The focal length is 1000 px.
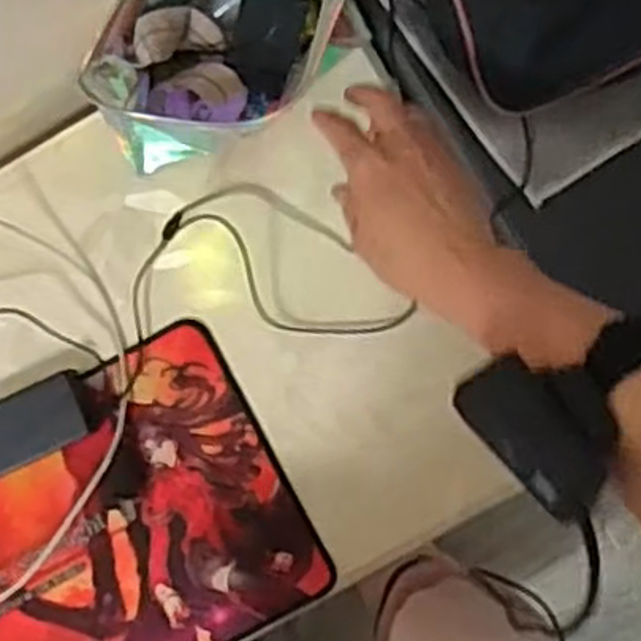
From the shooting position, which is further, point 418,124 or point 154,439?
point 154,439

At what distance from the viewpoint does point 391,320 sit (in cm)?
76.5

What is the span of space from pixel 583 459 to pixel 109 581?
465mm

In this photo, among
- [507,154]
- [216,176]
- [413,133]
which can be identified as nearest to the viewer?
[413,133]

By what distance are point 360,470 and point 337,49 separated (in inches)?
12.64

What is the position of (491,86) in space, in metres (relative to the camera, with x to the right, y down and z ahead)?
(0.111, -0.152, 0.654)

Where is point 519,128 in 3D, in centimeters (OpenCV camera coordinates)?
(13.8, -13.3, 70.2)

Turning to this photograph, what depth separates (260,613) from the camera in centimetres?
76.7

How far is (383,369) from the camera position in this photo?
0.770m

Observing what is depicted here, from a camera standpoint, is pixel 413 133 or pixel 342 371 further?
pixel 342 371

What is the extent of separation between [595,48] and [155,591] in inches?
19.79

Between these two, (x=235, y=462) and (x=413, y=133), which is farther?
(x=235, y=462)

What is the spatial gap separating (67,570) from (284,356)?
234 millimetres

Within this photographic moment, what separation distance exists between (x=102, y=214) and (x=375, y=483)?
11.65 inches

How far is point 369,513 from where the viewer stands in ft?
2.534

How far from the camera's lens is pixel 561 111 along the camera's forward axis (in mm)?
700

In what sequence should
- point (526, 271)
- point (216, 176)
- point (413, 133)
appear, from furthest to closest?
point (216, 176), point (413, 133), point (526, 271)

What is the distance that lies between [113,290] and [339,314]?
17.9cm

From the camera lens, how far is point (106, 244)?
2.553ft

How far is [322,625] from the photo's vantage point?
1301 mm

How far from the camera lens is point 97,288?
78.1cm

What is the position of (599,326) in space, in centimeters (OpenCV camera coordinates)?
(12.2, 0.2, 45.1)

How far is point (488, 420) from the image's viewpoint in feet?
1.432
